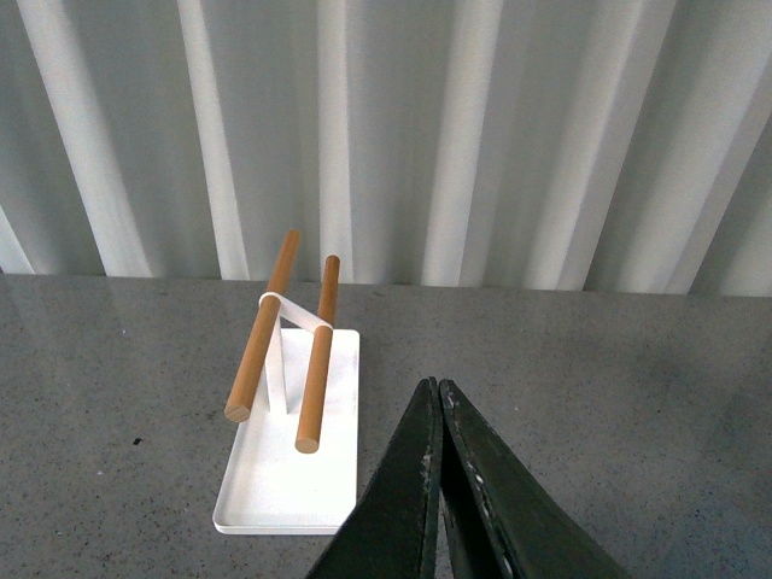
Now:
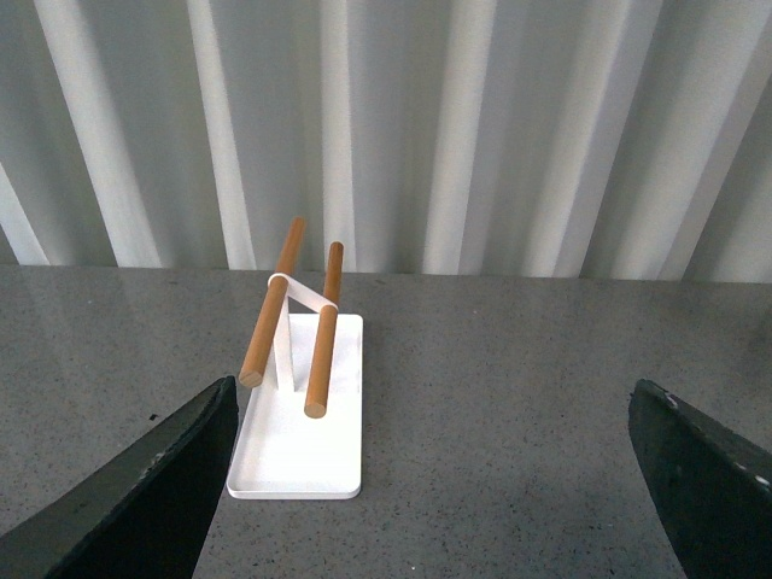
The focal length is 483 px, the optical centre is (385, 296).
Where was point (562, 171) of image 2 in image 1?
[568, 182]
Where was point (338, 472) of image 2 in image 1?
[332, 504]
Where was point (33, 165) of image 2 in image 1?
[17, 171]
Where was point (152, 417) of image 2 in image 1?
[136, 442]
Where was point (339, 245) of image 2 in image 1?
[335, 259]
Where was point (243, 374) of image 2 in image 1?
[229, 408]
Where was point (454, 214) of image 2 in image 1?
[455, 224]
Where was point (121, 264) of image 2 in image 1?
[109, 274]
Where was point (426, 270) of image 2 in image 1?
[426, 282]
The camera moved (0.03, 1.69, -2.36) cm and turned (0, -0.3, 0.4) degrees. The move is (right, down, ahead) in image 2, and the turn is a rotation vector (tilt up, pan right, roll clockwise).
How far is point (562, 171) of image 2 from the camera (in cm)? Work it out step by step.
Match in image 1: (568, 182)
Lens distortion: small
Without the rotation = (568, 182) rotated by (0, 0.3, -0.4) degrees = (570, 180)
Shift in y = 180 - 171 = 9 px, too small to triangulate
Depth by eye ≈ 63.7 cm
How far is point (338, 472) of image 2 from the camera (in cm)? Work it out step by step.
Match in image 1: (332, 504)
Lens distortion: small
Without the rotation = (332, 504) rotated by (0, 0.3, -0.4) degrees = (336, 504)
Shift in y = 504 - 472 = 32 px
Pixels from centre = 504 - 296 = 208 px
Depth = (focal length · move down - pixels from centre · move ahead) / shift = (483 · 1.69 - 208 · (-2.36)) / 32 = (816.27 - (-490.88)) / 32 = 1307.15 / 32 = 40.8 cm
